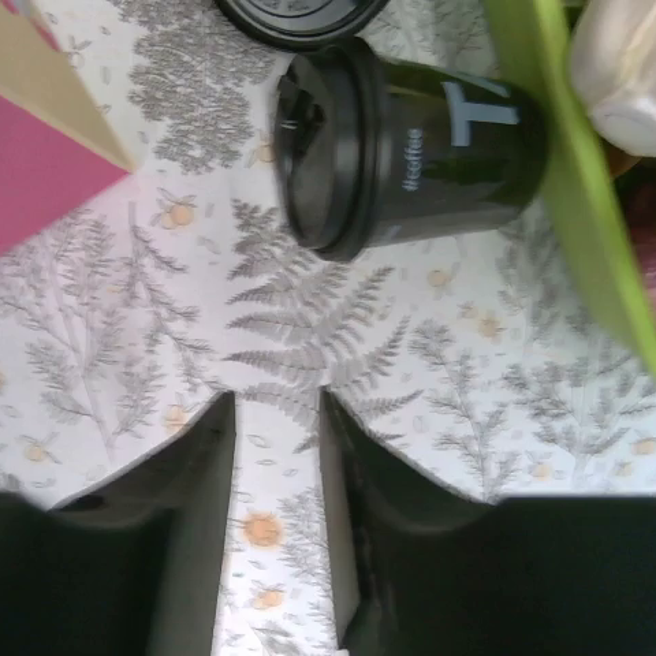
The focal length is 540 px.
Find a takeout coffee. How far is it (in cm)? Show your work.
Position in the image: (395, 151)
Edges: (391, 61), (429, 236)
Size in the image = sqrt((429 - 391)**2 + (236 - 61)**2) = 179 px
Real size ~ 6.9 cm
Depth = focal length * real size / size in the image = 540 * 6.9 / 179 = 20.8 cm
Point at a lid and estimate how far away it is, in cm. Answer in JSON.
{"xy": [283, 23], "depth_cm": 23.5}
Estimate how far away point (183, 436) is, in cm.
10.6
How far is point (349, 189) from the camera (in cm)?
18.4
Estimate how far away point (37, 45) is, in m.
0.174
